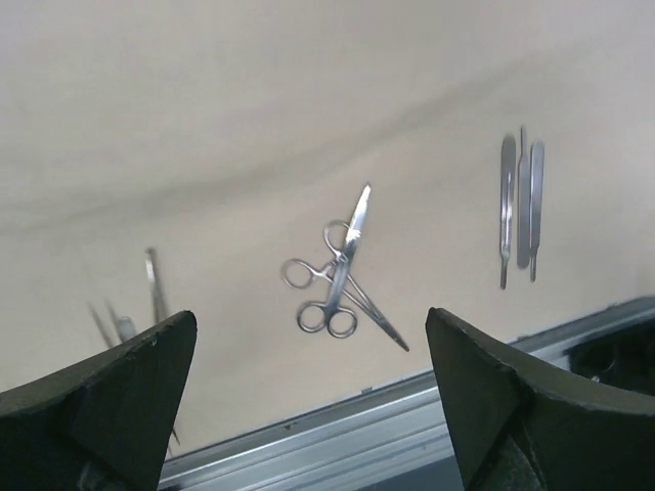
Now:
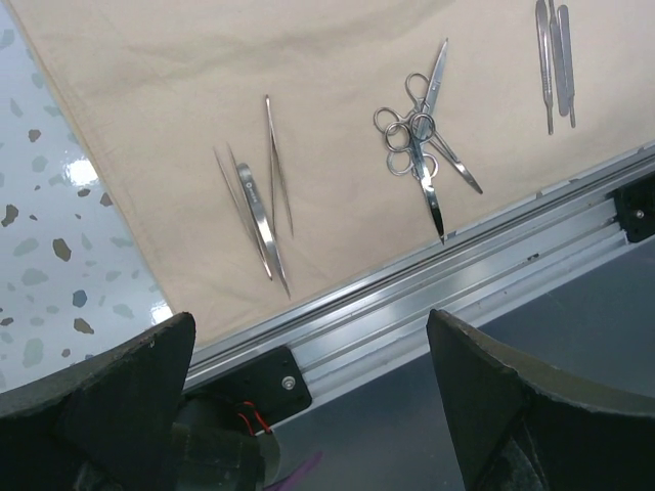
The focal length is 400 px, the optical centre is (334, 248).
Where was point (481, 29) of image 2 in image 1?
[427, 171]
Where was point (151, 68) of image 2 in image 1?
[10, 217]
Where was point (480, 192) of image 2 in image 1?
[406, 350]
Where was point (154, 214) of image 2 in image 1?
[23, 367]
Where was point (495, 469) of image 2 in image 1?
on the gripper
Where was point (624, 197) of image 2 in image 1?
[583, 357]
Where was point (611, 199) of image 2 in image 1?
[566, 357]
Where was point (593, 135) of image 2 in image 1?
[556, 289]
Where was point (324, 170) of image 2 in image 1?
[220, 326]
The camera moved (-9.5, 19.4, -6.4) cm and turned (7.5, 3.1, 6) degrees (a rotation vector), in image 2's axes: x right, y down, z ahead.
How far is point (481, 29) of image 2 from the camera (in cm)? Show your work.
In image 1: (427, 171)
Lens distortion: small
Corrected for the turn = (427, 171) rotated by (-7.5, -3.1, -6) degrees = (397, 217)
Parallax in y = 217 - 29 = 188 px
Pixels from centre = 217 - 248 = -31 px
Depth = (focal length * move down - pixels from centre * move ahead) / parallax = (400 * 19.4 - (-31) * (-6.4)) / 188 = (7760 - 198.4) / 188 = 7561.6 / 188 = 40.2 cm
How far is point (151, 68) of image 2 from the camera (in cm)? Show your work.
In image 1: (10, 217)
Lens distortion: small
Corrected for the turn = (10, 217) rotated by (-7.5, -3.1, -6) degrees = (-28, 306)
Parallax in y = 306 - 68 = 238 px
Pixels from centre = 306 - 248 = 58 px
Depth = (focal length * move down - pixels from centre * move ahead) / parallax = (400 * 19.4 - 58 * (-6.4)) / 238 = (7760 - (-371.2)) / 238 = 8131.2 / 238 = 34.2 cm
